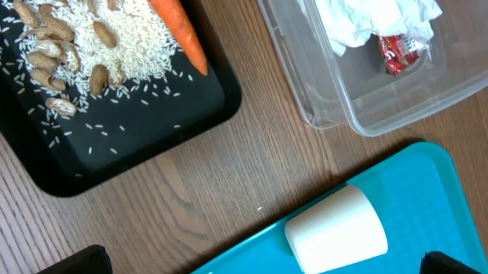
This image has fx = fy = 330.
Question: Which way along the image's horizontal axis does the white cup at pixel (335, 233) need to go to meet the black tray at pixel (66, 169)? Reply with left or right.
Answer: left

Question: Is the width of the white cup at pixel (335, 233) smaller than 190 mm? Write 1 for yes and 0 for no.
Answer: 1

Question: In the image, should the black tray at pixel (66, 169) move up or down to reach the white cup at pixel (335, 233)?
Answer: down

